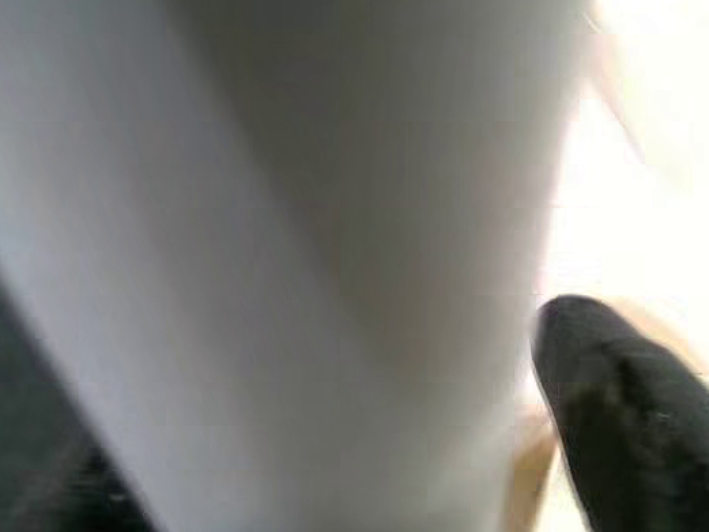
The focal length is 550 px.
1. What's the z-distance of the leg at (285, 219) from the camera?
1.9 inches
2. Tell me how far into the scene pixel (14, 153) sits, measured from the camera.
2.0 inches
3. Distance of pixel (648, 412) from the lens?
2.6 inches
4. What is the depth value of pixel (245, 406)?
2.2 inches
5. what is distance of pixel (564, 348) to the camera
3.2 inches
